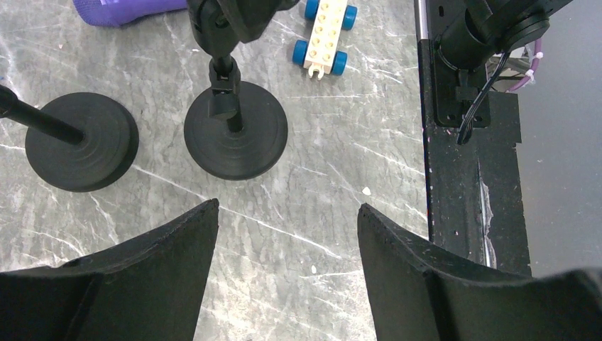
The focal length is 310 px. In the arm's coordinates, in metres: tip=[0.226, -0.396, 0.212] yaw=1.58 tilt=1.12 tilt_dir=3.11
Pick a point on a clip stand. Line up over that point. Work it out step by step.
Clip stand: pixel (82, 131)
Going straight down, the gripper lands at: (282, 228)
Offset right in the picture ≈ -0.213 m
Offset up in the picture ≈ 0.095 m
Picture right, in the arm's axes = (cos(yaw), sin(yaw)) = (cos(1.58), sin(1.58)) = (-0.009, 1.000)
Picture up, in the arm's axes = (-sin(yaw), cos(yaw)) = (-1.000, -0.009)
Move = offset right · picture right + offset up · picture up = -0.213 · (-0.009, 1.000) + 0.095 · (-1.000, -0.009) = (-0.093, -0.214) m
Goal = tip + move = (0.226, -0.396) + (-0.093, -0.214) = (0.133, -0.610) m
Distance to move = √((-0.093)² + (-0.214)²) = 0.233 m
Lined up before moving (within 0.02 m)? 0.233 ≥ 0.02, so no
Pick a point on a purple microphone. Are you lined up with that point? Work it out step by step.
Purple microphone: pixel (96, 18)
Going straight down, the gripper lands at: (282, 228)
Offset right in the picture ≈ -0.210 m
Offset up in the picture ≈ 0.223 m
Picture right, in the arm's axes = (cos(yaw), sin(yaw)) = (cos(1.58), sin(1.58)) = (-0.009, 1.000)
Picture up, in the arm's axes = (-sin(yaw), cos(yaw)) = (-1.000, -0.009)
Move = offset right · picture right + offset up · picture up = -0.210 · (-0.009, 1.000) + 0.223 · (-1.000, -0.009) = (-0.221, -0.212) m
Goal = tip + move = (0.226, -0.396) + (-0.221, -0.212) = (0.005, -0.608) m
Distance to move = √((-0.221)² + (-0.212)²) = 0.306 m
Lined up (within 0.02 m)? 0.306 ≥ 0.02, so no
